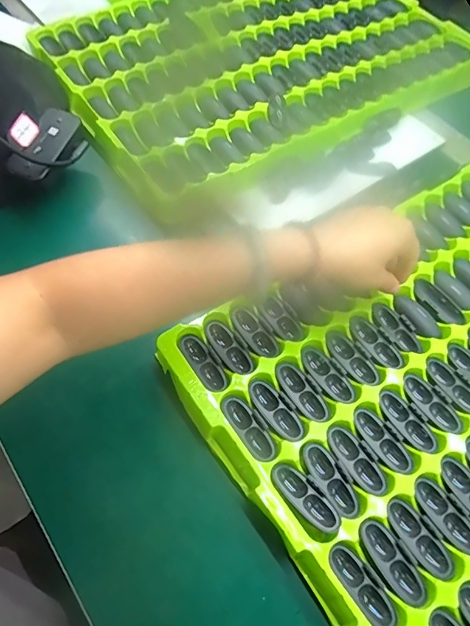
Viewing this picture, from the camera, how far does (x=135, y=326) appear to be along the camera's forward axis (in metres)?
0.324

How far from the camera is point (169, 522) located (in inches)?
13.70

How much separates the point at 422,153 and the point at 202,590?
0.585 meters

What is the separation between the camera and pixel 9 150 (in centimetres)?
47.6

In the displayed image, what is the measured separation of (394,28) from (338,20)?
0.288 feet

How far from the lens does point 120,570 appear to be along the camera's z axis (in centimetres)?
32.7

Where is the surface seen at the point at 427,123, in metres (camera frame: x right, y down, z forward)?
(0.261, -0.254, 0.615)

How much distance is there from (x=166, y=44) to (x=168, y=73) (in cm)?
7.5

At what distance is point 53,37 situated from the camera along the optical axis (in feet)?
2.119

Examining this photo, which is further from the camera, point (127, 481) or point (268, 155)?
point (268, 155)

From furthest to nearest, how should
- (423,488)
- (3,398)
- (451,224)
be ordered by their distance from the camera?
(451,224) > (423,488) > (3,398)

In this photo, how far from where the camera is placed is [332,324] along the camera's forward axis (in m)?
0.422

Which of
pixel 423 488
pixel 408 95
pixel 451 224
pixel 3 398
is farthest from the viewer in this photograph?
pixel 408 95

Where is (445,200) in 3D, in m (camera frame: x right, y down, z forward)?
(0.250, -0.130, 0.527)

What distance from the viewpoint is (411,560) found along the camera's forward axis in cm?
31.4

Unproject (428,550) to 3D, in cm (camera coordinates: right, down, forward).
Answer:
(15.6, 19.3, 32.4)

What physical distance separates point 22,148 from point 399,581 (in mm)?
566

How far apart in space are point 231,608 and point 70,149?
502 mm

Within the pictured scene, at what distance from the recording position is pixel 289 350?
0.400 metres

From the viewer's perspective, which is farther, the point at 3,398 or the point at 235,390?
the point at 235,390

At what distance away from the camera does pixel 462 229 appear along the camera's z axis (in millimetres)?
514

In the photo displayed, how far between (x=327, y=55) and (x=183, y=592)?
0.713m

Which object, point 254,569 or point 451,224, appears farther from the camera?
point 451,224
